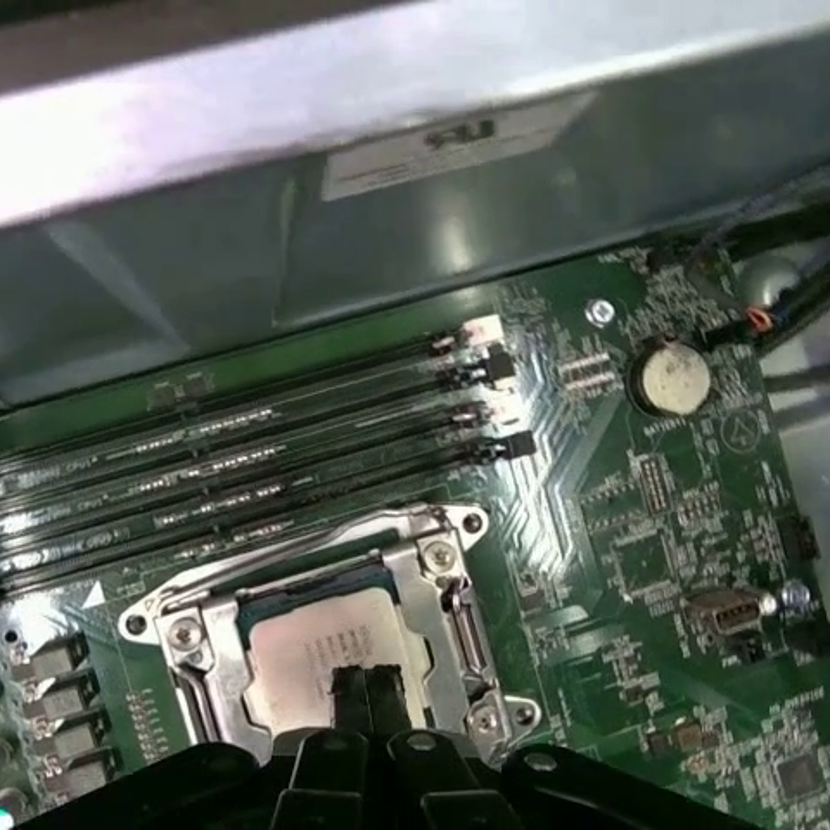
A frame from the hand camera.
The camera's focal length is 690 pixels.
Keeping the cpu where it is, which way must the coin battery be moved to reach it, right or left?
left

If the coin battery were slid to the cpu, which way would it move in the image, down or up?
down

Fingers open to 6 cm. Is the coin battery too wide for them? Reply YES or NO.
NO

